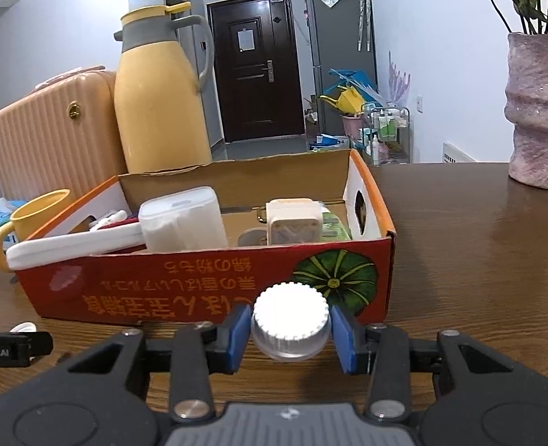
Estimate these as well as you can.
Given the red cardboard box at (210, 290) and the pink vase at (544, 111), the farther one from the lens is the pink vase.
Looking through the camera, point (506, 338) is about 7.0 in away.
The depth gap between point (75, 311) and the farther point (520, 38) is 3.3 in.
